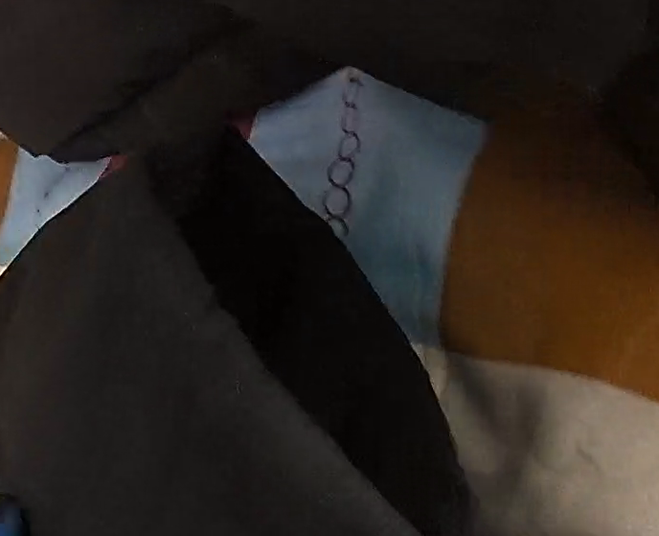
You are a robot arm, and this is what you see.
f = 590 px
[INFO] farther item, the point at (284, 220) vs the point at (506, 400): The point at (284, 220)
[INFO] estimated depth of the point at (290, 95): 16.6 cm
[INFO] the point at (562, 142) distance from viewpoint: 11.9 cm
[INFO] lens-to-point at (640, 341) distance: 9.4 cm
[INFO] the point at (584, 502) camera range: 8.8 cm
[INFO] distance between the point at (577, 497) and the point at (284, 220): 7.9 cm
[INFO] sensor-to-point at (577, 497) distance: 8.9 cm
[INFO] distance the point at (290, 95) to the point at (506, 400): 10.5 cm
